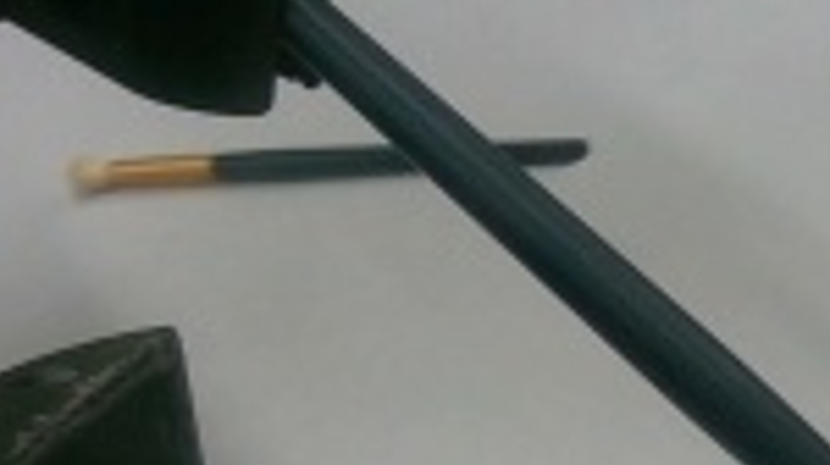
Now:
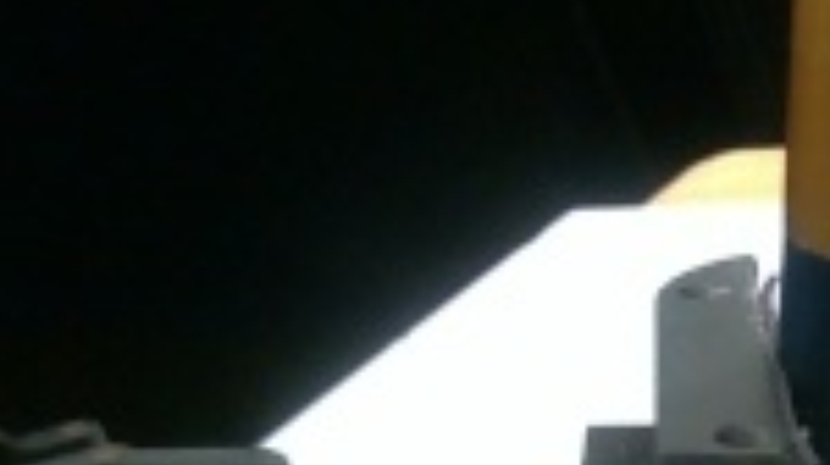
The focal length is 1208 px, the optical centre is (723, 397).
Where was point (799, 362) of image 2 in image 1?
moved
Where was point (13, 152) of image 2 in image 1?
out of view
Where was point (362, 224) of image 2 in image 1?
out of view
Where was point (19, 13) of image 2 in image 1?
out of view
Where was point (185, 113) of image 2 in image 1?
out of view
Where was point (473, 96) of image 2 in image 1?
out of view
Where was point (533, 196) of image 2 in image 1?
out of view
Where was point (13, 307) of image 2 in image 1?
out of view
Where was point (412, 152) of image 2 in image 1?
out of view
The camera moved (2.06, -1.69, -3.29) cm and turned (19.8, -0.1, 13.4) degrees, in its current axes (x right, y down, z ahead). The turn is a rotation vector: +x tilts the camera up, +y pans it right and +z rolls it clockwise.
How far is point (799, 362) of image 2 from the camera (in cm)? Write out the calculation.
In image 1: it moved, so can't triangulate
Depth by eye ≈ 9.2 cm
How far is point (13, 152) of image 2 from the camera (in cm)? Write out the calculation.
In image 1: out of view, so can't triangulate
Depth by eye ≈ 105.7 cm
